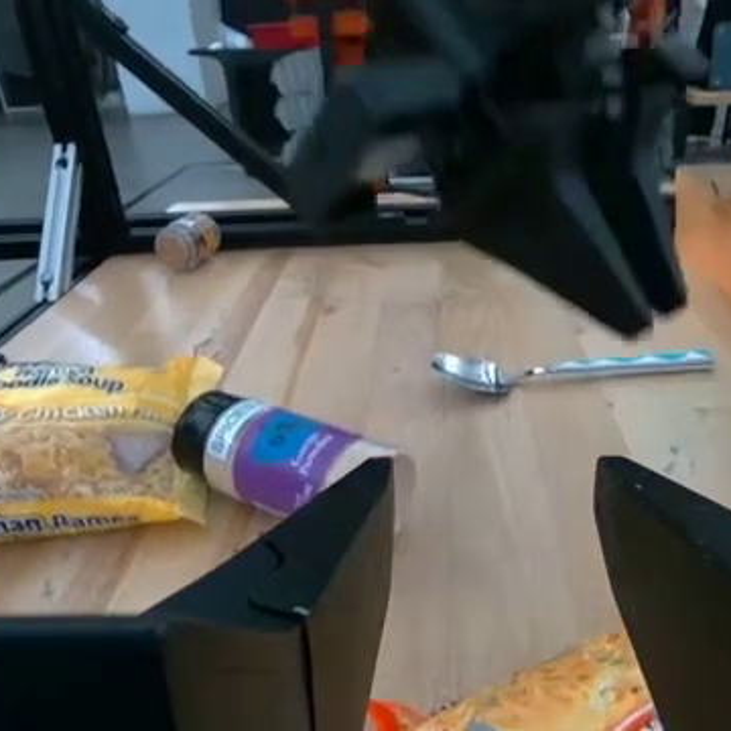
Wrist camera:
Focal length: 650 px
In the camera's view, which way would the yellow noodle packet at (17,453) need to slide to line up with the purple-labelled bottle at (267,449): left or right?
right

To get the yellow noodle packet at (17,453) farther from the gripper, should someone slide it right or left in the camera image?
left

